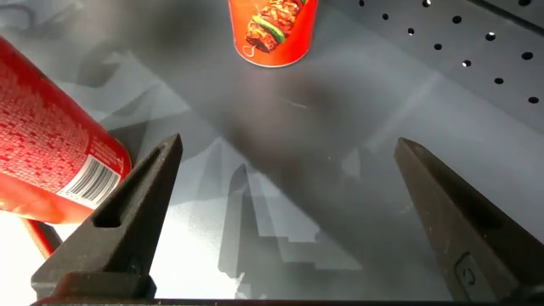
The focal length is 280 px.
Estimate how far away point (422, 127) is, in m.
0.23
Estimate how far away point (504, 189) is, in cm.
20.1
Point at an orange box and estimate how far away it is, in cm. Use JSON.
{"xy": [273, 22], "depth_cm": 21.0}
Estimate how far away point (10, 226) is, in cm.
18.3
